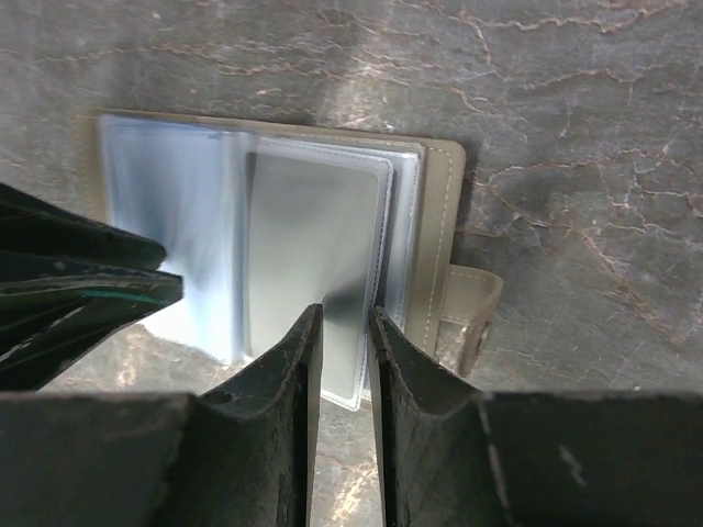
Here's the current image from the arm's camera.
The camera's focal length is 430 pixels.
Pixel (277, 408) and pixel (77, 167): how much farther off is the second one? A rough figure will do.
13 cm
depth from camera for pixel (558, 272)
A rough figure will do.
14 cm
What distance separates pixel (332, 116) from the camera? A rough figure will do.
15 cm
Give the depth of pixel (294, 378) relative to the camera. A rough figure will do.
9 cm
From the camera, how far is pixel (593, 287)? A rough figure will do.
14 cm
Find the distance between pixel (220, 32) and the camera. A rough figure will do.
15 cm
